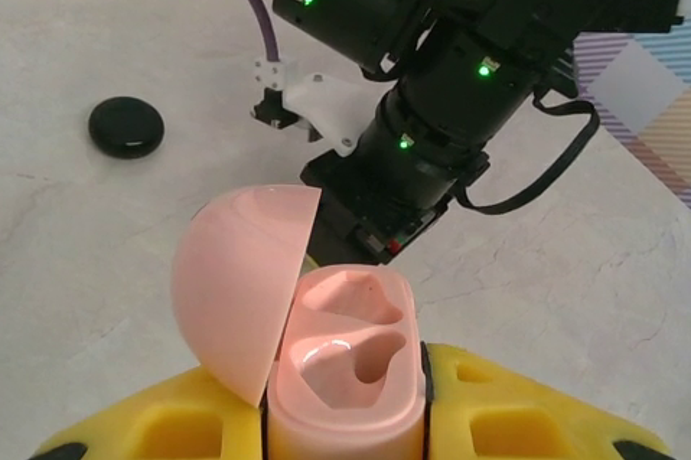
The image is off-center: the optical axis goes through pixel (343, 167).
(1) Measured from the camera, what are the coordinates of the black puck along x right, y down, z forward? Please use cm.
Solution: (-14.6, -2.7, 37.9)
